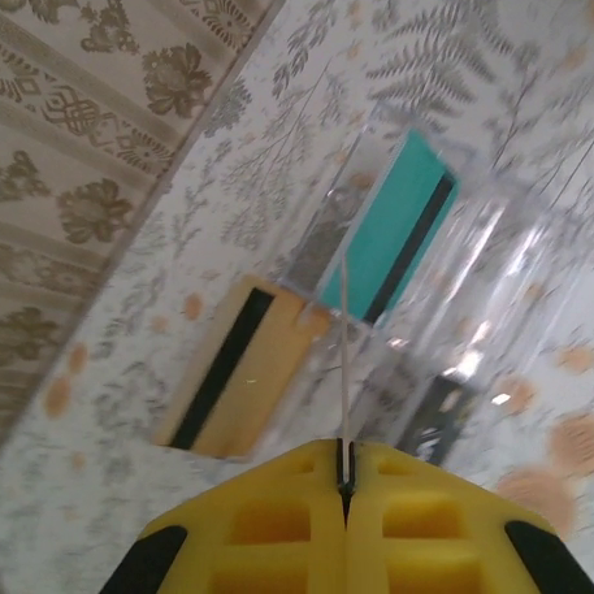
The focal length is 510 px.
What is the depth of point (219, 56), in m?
0.469
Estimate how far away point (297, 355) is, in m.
0.259
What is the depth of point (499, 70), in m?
0.326
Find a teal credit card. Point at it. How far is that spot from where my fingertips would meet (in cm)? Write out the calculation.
Where the fingertips would meet: pixel (345, 468), depth: about 9.4 cm
Teal credit card: pixel (413, 200), depth: about 25.2 cm
Ahead = object depth - fingertip depth = 25.2 - 9.4 = 15.8 cm
Right of the fingertips: about 3.7 cm
Down from the fingertips: about -7.5 cm
Straight-line distance = sqrt(ahead^2 + right^2 + down^2) = sqrt(15.8^2 + 3.7^2 + (-7.5)^2) = 17.9 cm
